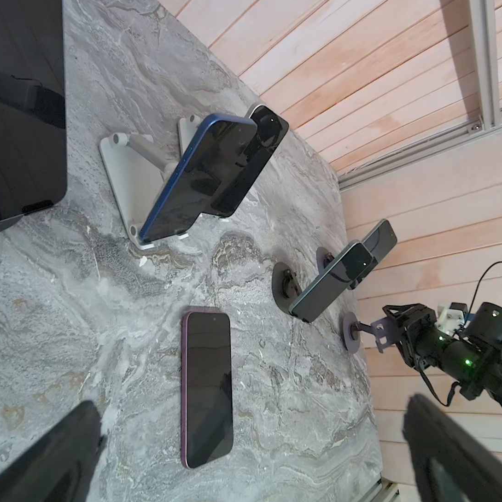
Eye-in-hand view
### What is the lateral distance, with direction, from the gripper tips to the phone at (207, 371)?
It comes to 4.8 centimeters left.

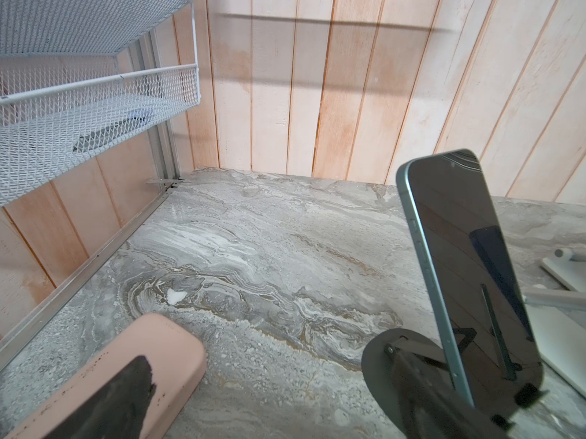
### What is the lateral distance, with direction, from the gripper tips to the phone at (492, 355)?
It comes to 12.7 centimeters right.

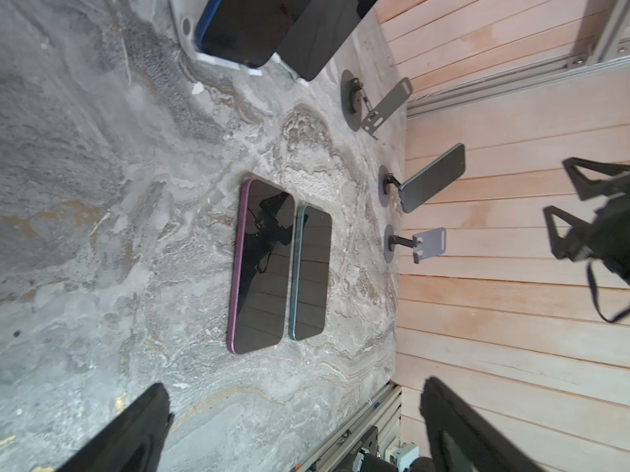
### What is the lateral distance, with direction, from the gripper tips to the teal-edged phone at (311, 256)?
It comes to 2.3 centimeters right.

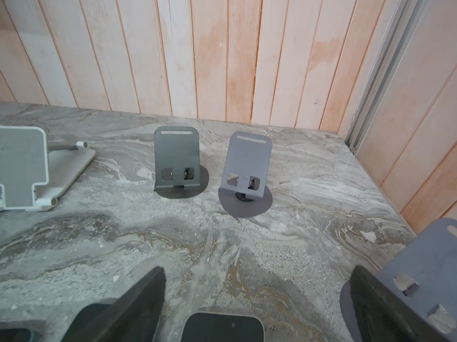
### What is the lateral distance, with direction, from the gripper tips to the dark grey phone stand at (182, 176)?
It comes to 10.2 centimeters left.

